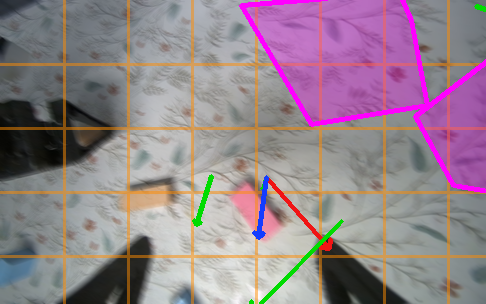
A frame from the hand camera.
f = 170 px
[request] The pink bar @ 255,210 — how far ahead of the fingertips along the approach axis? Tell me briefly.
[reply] 8.4 cm in the pointing direction.
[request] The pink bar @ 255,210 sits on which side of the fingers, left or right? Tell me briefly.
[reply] Going by the photo, right.
